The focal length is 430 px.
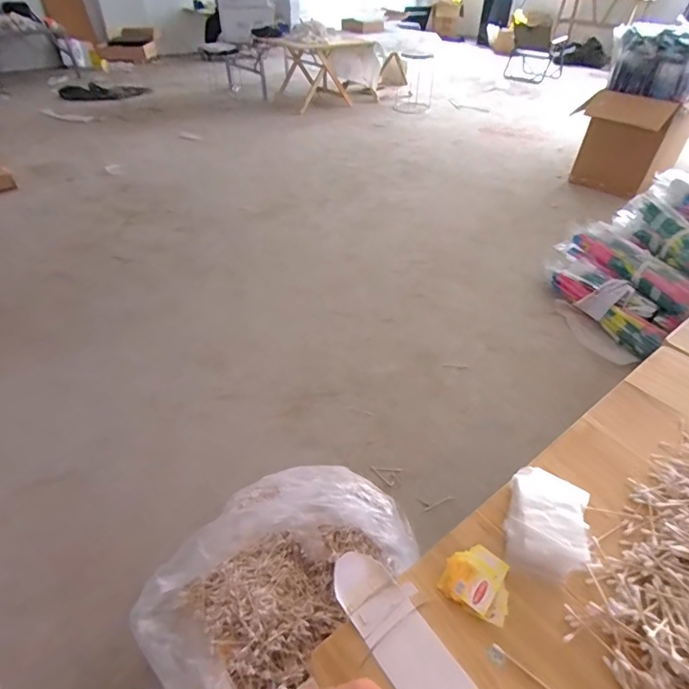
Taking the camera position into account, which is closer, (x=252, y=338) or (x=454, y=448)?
(x=454, y=448)

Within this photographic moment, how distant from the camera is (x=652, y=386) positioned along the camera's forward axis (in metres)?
0.665

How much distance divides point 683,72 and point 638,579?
2.465m

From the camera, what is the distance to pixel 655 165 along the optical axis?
2151 millimetres

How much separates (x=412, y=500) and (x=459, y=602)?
1.998ft

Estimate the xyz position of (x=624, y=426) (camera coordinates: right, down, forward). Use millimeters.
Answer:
(398, 117, 606)

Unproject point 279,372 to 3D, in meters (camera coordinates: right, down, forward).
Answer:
(-0.210, 0.089, 1.370)

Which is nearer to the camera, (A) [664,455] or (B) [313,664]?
(B) [313,664]

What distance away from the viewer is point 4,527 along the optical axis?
3.590 ft

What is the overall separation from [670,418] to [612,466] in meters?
0.142

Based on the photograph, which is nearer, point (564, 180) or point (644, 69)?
point (644, 69)

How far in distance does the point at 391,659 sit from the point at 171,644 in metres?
0.507

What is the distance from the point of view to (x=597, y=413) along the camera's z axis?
0.621m

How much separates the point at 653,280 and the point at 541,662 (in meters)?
1.375

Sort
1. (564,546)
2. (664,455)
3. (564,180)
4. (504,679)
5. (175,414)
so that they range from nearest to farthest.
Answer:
(504,679) → (564,546) → (664,455) → (175,414) → (564,180)

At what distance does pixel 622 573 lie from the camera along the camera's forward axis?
1.495ft

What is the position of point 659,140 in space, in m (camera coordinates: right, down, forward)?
(1.546, -1.000, 2.092)

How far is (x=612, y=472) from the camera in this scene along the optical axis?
552 millimetres

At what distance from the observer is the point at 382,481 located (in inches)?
42.19

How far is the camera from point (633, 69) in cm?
216.4

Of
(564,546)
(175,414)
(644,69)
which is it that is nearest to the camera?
(564,546)

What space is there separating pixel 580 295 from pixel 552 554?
1315 millimetres

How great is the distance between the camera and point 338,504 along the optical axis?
0.832 metres
